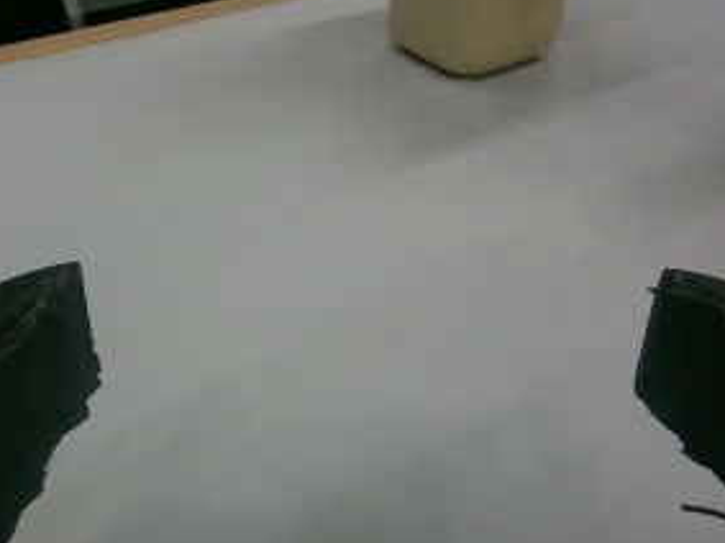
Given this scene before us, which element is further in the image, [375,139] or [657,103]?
[657,103]

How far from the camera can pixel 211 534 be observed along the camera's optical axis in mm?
136

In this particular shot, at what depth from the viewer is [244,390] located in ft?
0.547

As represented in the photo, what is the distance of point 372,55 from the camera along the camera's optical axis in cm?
34.8

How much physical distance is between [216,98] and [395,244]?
0.507 ft

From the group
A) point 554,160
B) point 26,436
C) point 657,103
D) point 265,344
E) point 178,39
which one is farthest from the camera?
point 178,39

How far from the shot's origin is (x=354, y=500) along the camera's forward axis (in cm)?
14.4

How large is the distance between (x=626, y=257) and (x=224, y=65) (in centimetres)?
25.1

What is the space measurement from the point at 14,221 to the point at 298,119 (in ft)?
0.472

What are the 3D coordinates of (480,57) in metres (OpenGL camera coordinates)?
(0.064, 0.118, -0.312)

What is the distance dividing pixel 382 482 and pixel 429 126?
7.46 inches

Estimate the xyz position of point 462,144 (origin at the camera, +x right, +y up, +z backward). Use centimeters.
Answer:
(4.7, 6.1, -27.3)

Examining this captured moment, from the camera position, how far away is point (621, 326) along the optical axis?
0.192 metres

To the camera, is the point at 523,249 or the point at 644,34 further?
the point at 644,34

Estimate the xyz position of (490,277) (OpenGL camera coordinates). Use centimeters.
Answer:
(4.6, -0.2, -20.6)

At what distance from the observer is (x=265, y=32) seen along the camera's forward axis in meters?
0.376

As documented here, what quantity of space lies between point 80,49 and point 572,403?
36.2 centimetres

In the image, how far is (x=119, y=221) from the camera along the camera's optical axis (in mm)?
224

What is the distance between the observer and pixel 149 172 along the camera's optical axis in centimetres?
25.0

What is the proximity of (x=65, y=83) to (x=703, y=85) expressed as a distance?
366mm

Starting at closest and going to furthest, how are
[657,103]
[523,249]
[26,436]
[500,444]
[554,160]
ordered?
[26,436] → [500,444] → [523,249] → [554,160] → [657,103]

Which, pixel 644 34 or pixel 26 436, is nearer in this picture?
pixel 26 436

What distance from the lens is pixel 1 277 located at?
7.78 inches
